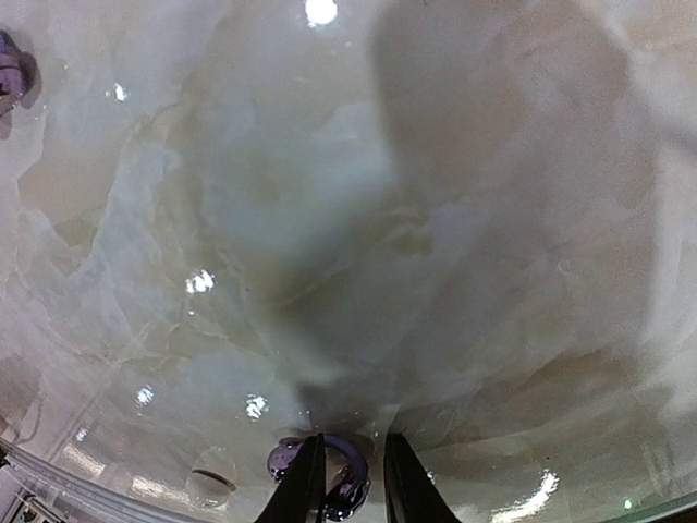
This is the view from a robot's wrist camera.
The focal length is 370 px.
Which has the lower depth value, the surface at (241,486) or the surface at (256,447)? surface at (256,447)
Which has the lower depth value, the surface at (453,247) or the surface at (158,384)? surface at (453,247)
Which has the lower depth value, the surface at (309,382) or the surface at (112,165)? surface at (112,165)
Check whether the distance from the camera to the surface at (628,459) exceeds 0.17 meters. No
